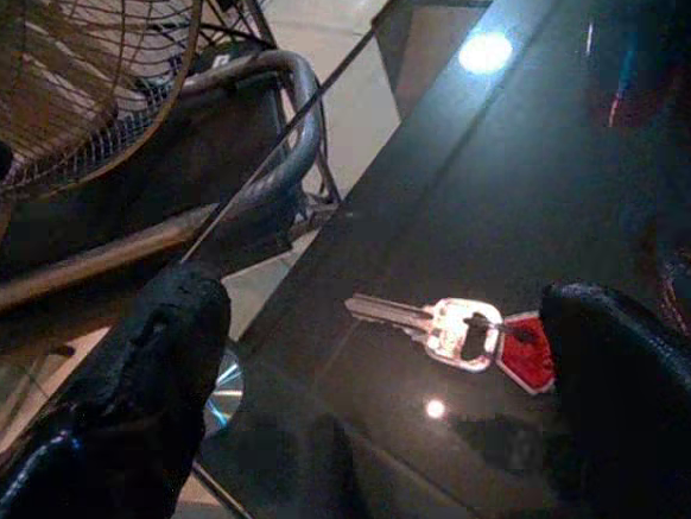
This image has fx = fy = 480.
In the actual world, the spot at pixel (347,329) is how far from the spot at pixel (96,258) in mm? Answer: Roughly 379 millimetres.
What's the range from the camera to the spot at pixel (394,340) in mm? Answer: Roughly 154 millimetres.
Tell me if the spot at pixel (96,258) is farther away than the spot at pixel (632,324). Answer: Yes.
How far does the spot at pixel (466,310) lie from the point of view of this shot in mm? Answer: Roughly 150 millimetres.
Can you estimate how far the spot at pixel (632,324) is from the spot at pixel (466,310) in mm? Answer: Roughly 75 millimetres.
